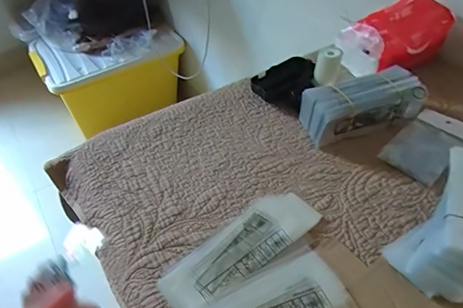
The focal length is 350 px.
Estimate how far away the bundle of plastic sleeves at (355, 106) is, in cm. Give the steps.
Edge pixels: (300, 123), (425, 86)
Physical size ≈ 17.8 cm
Apparent size = √((425 − 300)² + (123 − 86)²) = 130 px
Depth = focal length × physical size ÷ apparent size = 350 × 17.8 ÷ 130 = 47.9 cm
